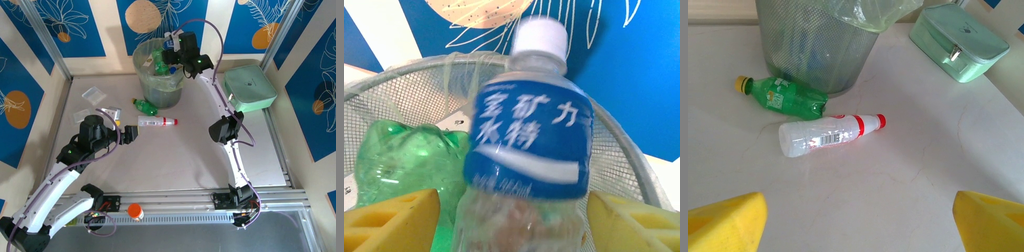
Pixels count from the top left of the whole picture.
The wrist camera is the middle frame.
[request] Need to know the nearer one: point x=644, y=90 or point x=550, y=87.
[reply] Point x=550, y=87 is in front.
[request] Tell me: point x=458, y=42 or the blue-labelled bottle near x=528, y=136, which is nearer the camera?
[reply] The nearer one is the blue-labelled bottle near x=528, y=136.
[request] How far is point x=644, y=90 away from the blue-labelled bottle near x=528, y=136, in millimeters?
[reply] approx 211 mm
[request] Depth check: is point x=365, y=117 in front of point x=598, y=80 from the camera's point of view?
[reply] yes
[request] Depth to point x=675, y=123, please. I need it in millimeters.
[reply] Around 246 mm.
[request] Compute the depth of point x=448, y=94 in camera coordinates. I need it in millimeters.
[reply] It's about 205 mm away.
